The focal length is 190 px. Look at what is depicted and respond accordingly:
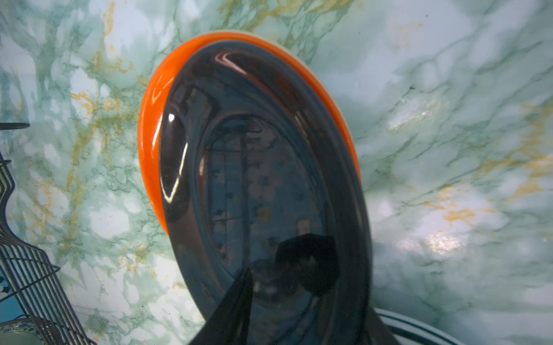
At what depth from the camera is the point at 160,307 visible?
0.779 ft

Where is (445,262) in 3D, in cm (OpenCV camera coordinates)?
(8.9, 5.2, 11.3)

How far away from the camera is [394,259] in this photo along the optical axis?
122mm

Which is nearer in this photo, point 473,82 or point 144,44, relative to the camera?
point 473,82

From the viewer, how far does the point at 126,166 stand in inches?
7.55

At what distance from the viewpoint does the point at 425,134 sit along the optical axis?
0.329 ft

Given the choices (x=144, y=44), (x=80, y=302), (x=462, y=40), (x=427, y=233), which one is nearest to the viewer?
(x=462, y=40)

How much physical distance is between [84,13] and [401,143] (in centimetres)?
26.0

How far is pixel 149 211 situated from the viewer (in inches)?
7.76

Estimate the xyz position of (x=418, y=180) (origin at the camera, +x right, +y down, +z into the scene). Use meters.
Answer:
(0.070, 0.006, 0.107)

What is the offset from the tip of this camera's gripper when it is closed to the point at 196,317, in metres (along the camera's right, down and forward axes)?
(-0.107, 0.108, 0.122)

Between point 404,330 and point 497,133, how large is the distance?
10.5cm

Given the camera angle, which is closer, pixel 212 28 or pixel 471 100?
pixel 471 100

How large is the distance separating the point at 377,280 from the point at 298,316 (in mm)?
58

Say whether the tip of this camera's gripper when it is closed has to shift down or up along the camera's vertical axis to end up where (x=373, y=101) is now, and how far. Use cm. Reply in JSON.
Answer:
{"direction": "up", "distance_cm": 8.4}

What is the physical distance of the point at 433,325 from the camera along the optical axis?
125mm

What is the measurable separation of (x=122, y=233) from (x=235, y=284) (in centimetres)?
22.8

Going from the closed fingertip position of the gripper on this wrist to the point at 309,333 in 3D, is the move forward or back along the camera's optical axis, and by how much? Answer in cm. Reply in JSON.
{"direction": "back", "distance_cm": 3.5}

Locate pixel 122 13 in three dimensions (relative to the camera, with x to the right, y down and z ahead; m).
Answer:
(-0.129, -0.110, 0.146)

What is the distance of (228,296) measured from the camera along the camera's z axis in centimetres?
7.5

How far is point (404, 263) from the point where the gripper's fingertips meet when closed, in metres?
0.076

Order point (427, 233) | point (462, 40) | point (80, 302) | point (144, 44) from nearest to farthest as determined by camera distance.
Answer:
1. point (462, 40)
2. point (427, 233)
3. point (144, 44)
4. point (80, 302)

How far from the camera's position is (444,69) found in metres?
0.091

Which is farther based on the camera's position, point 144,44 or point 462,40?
point 144,44

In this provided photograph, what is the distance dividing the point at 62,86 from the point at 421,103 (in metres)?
0.314

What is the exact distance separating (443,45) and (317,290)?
0.124 m

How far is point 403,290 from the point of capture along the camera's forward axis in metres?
0.126
